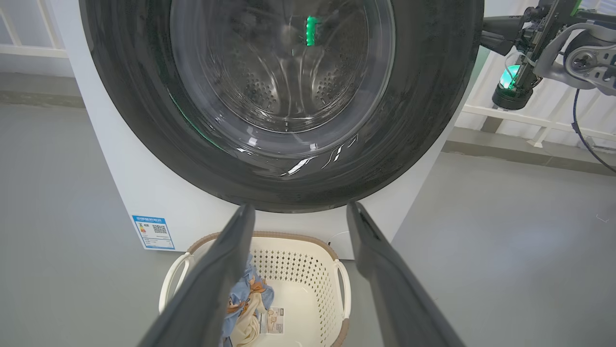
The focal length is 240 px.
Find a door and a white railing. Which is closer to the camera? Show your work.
Door: at (424, 120), depth ≈ 31.7 cm
White railing: at (529, 123), depth ≈ 120.4 cm
Compare the depths: 31.7 < 120.4
Answer: door
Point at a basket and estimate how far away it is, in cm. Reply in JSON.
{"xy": [308, 260], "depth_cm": 48.9}
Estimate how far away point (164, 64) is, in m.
0.304
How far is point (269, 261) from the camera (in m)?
0.498
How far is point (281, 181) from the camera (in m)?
0.383
